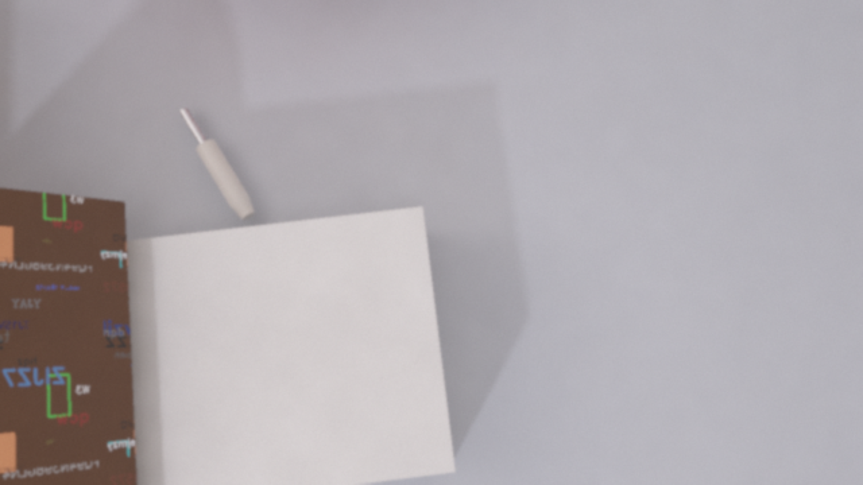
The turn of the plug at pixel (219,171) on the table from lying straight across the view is 57 deg.
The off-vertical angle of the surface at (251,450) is 90 deg.
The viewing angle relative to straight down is 12 deg.
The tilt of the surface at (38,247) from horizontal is 46 deg.
